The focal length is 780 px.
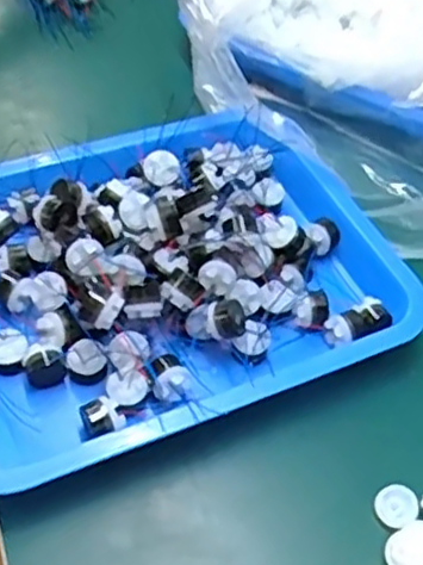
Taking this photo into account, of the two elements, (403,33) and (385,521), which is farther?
(403,33)

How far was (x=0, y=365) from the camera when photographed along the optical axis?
1.407ft

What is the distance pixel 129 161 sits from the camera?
1.756 feet

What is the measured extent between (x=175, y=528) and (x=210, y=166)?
0.254 meters

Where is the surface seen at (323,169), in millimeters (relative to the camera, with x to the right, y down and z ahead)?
(76, -76, 525)

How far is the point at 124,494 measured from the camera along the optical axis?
0.382 meters

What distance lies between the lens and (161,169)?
48.3 centimetres

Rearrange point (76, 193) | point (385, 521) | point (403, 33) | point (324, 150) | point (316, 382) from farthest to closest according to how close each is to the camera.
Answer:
point (403, 33) → point (324, 150) → point (76, 193) → point (316, 382) → point (385, 521)

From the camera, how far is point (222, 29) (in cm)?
61.0

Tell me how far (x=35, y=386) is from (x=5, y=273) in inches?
2.85

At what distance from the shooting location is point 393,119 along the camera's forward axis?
0.558m

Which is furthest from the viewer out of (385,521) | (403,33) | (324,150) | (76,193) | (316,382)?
(403,33)

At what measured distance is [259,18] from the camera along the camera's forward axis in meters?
0.638

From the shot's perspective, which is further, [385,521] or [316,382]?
[316,382]

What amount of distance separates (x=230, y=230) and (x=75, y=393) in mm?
135

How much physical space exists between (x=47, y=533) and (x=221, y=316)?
147 millimetres

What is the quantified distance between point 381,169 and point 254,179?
0.108 meters

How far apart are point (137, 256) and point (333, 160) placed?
0.202 metres

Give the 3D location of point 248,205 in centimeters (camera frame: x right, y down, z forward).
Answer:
(2.5, -5.1, 52.0)

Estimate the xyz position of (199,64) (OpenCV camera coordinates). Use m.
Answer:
(-0.008, -0.158, 0.566)

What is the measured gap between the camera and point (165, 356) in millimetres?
426

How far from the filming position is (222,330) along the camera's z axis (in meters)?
0.437

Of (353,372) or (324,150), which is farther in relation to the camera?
(324,150)
